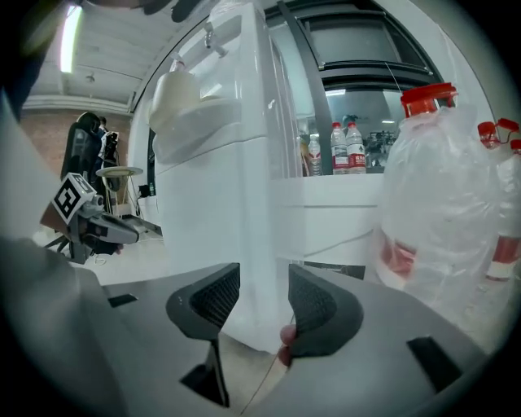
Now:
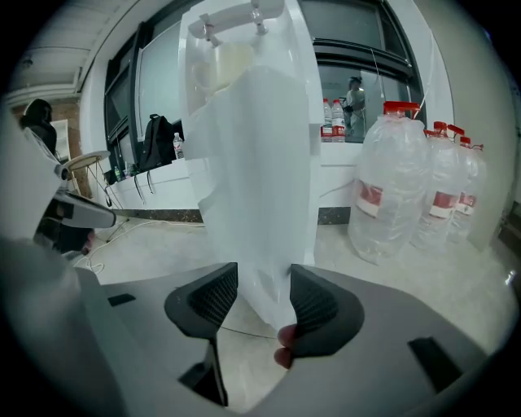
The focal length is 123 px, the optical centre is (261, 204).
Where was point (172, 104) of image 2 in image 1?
hidden
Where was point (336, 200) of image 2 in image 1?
[351, 256]
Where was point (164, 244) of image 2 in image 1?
[158, 263]
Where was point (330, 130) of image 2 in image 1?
[345, 160]
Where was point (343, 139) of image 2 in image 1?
[364, 171]
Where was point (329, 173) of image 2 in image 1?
[340, 217]
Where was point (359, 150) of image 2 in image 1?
[383, 182]
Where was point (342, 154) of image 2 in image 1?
[358, 190]
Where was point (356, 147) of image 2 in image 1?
[379, 179]
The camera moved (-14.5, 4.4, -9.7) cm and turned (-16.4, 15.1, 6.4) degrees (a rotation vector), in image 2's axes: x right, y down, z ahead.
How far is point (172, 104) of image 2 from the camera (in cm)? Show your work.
In image 1: hidden, so can't triangulate
Estimated depth ≈ 76.6 cm
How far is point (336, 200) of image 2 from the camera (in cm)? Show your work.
In image 1: (351, 256)
Lens distortion: too large to triangulate
Estimated depth ≈ 50.6 cm
